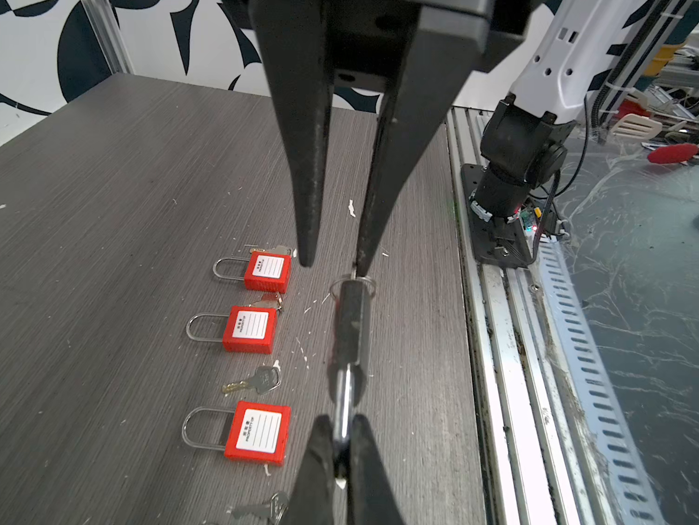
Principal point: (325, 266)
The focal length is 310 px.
1. Where in 3D space is the silver key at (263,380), relative to the camera? Use the camera axes x right, y down, z forward and give the answer in inches.
(-2.8, 4.3, 11.5)
2. Relative to the camera, where is the white label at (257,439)? Axes are x right, y down, z forward; units are inches.
(-2.5, 5.3, 9.7)
